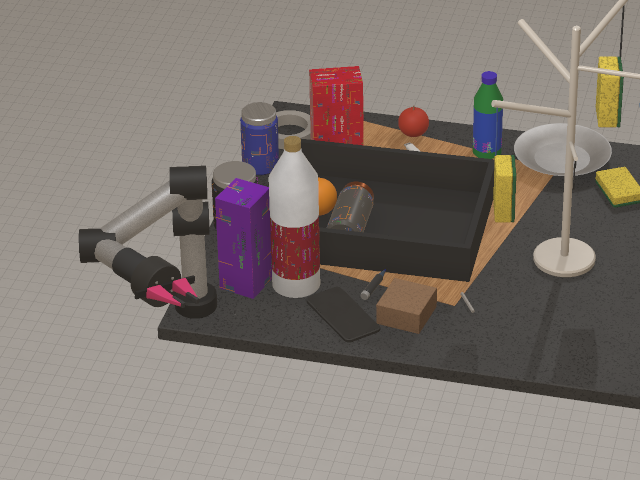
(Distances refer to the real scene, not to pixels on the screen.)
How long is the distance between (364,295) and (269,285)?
0.593 feet

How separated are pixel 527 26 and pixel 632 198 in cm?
47.9

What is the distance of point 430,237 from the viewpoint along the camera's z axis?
14.373ft

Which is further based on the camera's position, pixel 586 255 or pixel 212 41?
pixel 212 41

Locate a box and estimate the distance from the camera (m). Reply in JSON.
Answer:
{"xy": [244, 238], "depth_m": 4.168}

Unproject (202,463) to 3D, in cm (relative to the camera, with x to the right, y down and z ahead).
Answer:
(-25.4, 48.4, 505.2)

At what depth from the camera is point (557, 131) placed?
465.1 cm

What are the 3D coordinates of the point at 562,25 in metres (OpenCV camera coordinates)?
(0.682, -0.603, 6.570)

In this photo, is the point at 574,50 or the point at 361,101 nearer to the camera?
the point at 574,50

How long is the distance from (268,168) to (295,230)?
42.7cm

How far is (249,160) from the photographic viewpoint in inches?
179.14

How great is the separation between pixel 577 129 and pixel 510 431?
0.80 metres

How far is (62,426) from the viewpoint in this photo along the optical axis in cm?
516.2

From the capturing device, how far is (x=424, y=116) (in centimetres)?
464.5

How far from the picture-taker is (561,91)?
247.29 inches

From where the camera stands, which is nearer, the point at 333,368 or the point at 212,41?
the point at 333,368

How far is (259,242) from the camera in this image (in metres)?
4.20

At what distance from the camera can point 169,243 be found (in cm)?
573.1
